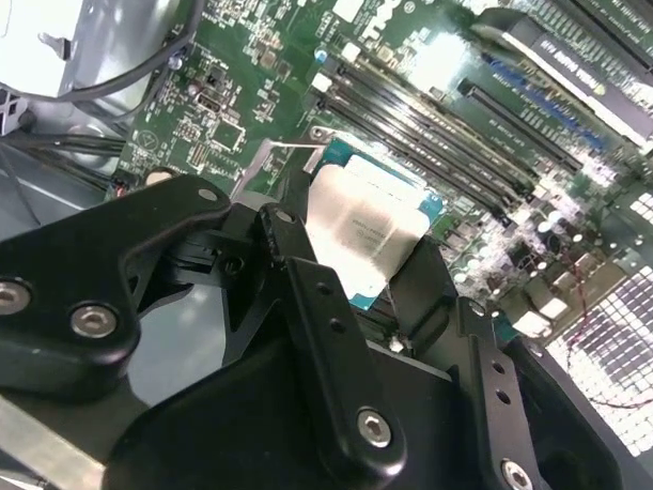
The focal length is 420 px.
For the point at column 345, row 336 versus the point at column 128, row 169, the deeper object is the point at column 128, row 169.
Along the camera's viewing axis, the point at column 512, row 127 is 25.1cm out.
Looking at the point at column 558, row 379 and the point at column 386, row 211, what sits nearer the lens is the point at column 558, row 379.
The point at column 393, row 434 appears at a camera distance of 6.3cm.
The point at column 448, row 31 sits 22.7cm from the camera.
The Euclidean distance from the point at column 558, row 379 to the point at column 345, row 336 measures 6.2cm.
